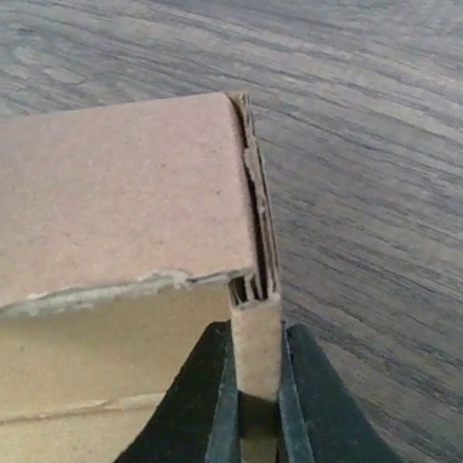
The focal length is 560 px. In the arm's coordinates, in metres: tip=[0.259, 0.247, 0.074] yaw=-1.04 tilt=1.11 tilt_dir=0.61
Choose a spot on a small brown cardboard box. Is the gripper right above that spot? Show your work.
Small brown cardboard box: pixel (9, 284)
Spot straight below the gripper: (256, 358)
Error right in the image ≈ -0.027 m
Error up in the image ≈ 0.001 m
Image right, in the arm's axes = (cos(yaw), sin(yaw)) = (cos(-1.04), sin(-1.04)) = (0.506, -0.862)
Image up, in the arm's axes = (-sin(yaw), cos(yaw)) = (0.862, 0.506)
Move = error right × image right + error up × image up = -0.027 × (0.506, -0.862) + 0.001 × (0.862, 0.506) = (-0.013, 0.024) m
New position = tip + move = (0.259, 0.247) + (-0.013, 0.024) = (0.246, 0.271) m
Length of the move = √((-0.013)² + 0.024²) = 0.027 m
Lined up (within 0.02 m)? 0.027 ≥ 0.02, so no
